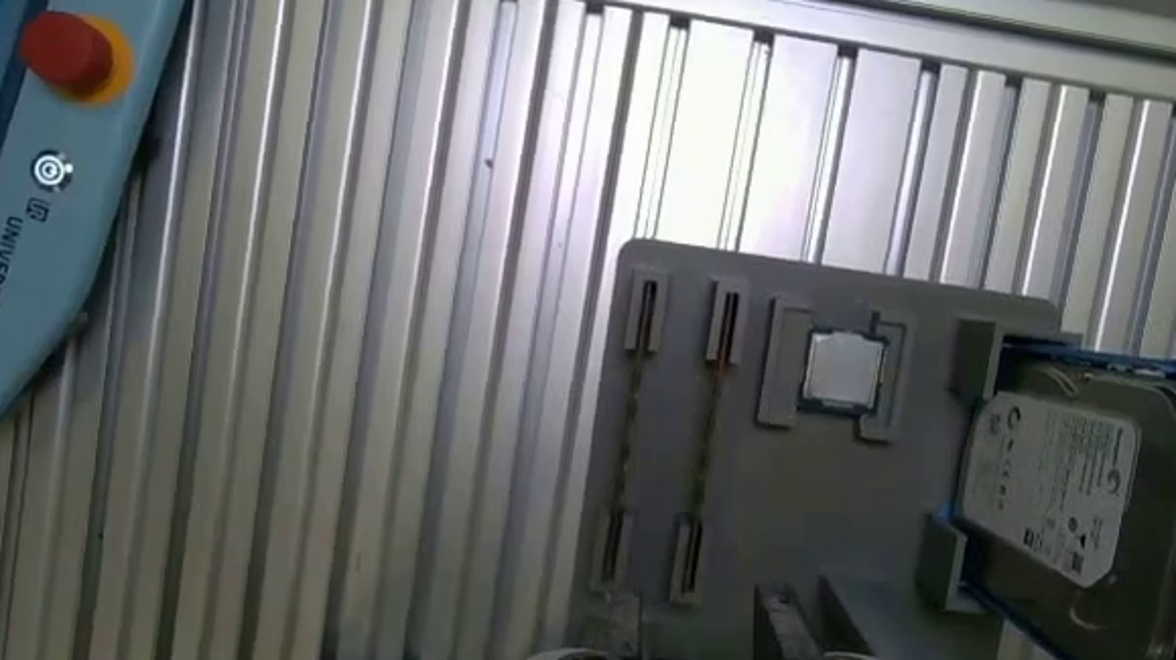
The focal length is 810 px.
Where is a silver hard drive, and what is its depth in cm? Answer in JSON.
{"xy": [1075, 472], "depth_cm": 28.1}
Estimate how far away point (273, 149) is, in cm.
37.0
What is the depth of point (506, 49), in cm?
36.8
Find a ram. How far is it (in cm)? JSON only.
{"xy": [703, 439], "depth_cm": 37.0}
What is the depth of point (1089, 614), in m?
0.26
